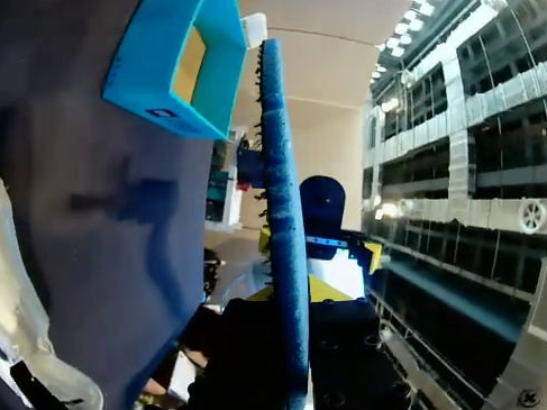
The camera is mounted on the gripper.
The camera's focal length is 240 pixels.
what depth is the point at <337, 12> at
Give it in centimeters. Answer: Approx. 151.7 centimeters.
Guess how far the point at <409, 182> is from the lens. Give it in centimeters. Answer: Approx. 615.2 centimeters.
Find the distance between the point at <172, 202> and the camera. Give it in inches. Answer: Approx. 25.2 inches.
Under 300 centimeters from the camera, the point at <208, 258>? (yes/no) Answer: Yes.
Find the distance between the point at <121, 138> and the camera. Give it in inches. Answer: Approx. 14.4 inches.
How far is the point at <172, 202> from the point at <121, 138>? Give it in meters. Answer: Approx. 0.297 meters.
